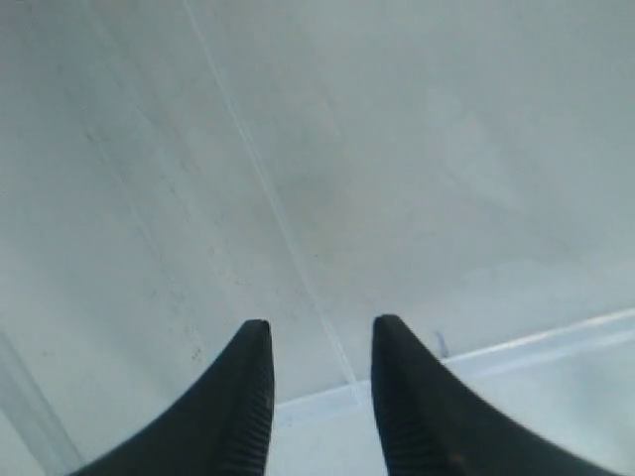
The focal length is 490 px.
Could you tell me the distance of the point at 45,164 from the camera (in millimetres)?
148

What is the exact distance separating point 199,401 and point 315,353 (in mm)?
83

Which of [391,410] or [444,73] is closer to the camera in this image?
[391,410]

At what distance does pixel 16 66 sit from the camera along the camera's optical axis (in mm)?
139

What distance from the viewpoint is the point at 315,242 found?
148 millimetres

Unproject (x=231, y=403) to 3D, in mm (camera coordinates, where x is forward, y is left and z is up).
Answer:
(80, 14, -30)

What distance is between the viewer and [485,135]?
0.13m

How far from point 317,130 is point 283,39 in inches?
1.00

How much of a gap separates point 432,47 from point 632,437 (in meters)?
0.14

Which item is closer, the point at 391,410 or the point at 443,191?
the point at 391,410

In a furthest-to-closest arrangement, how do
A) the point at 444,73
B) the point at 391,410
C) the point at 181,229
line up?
the point at 181,229 → the point at 444,73 → the point at 391,410

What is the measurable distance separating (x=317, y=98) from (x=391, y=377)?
76 mm

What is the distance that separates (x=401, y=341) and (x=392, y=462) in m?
0.02

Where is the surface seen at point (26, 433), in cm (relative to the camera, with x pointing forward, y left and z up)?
(18.4, 10.8, -8.0)

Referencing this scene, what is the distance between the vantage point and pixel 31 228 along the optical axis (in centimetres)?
15.5

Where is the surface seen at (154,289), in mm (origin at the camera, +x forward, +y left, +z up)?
(159, 52, -23)

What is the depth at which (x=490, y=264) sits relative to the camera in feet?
0.48

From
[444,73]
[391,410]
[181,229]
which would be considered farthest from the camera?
[181,229]

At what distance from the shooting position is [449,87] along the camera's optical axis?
13.0 cm

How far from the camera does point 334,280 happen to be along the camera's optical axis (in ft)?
0.50

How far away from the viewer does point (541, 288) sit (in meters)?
0.15

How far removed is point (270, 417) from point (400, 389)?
35 millimetres

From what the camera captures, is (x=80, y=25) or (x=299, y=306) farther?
(x=299, y=306)
